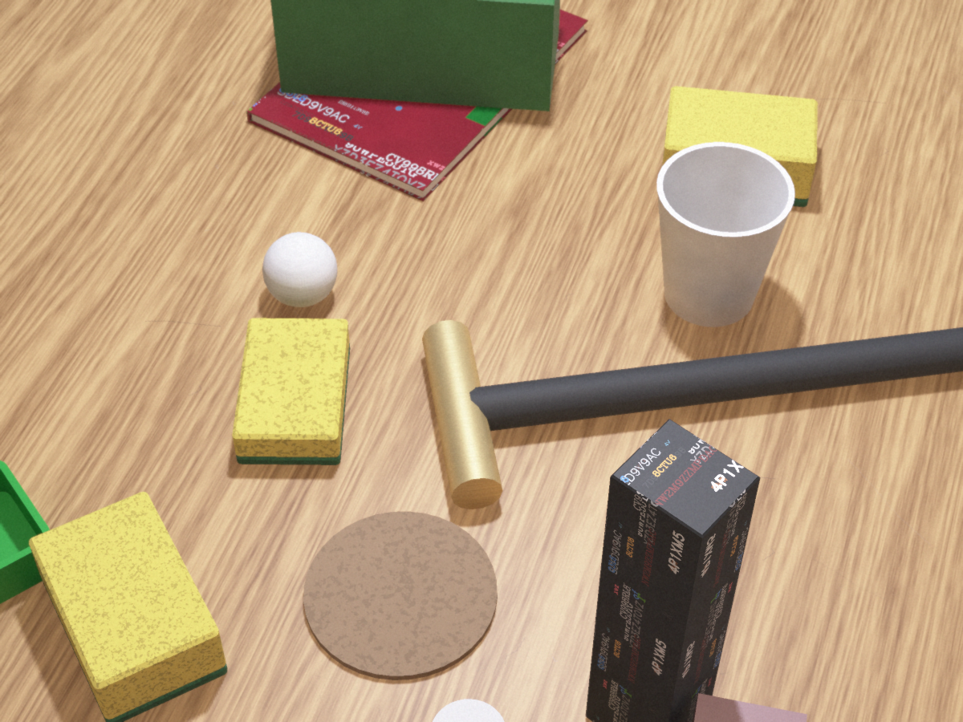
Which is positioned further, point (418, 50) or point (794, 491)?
point (418, 50)

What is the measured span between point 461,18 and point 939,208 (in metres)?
0.315

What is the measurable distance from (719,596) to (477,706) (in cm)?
11.1

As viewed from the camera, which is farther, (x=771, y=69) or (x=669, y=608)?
(x=771, y=69)

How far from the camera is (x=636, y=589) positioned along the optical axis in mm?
664

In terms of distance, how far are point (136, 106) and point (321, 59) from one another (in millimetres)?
129

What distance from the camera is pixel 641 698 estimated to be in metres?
0.719

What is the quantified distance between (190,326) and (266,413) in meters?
0.103

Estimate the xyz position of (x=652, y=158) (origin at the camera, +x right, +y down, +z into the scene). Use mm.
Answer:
(108, -128, 1027)

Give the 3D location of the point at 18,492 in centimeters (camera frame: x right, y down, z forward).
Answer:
(-23.4, 6.6, 82.4)

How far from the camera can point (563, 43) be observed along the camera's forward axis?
42.76 inches

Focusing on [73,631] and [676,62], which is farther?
[676,62]

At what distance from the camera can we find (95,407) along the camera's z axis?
893 millimetres

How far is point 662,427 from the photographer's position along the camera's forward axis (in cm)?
64.1

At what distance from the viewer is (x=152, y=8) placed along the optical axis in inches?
44.32

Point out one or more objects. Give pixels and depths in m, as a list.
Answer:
- hammer (644, 390): 0.873 m
- cup (725, 202): 0.934 m

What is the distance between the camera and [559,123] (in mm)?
1048

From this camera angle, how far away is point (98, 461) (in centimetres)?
86.9
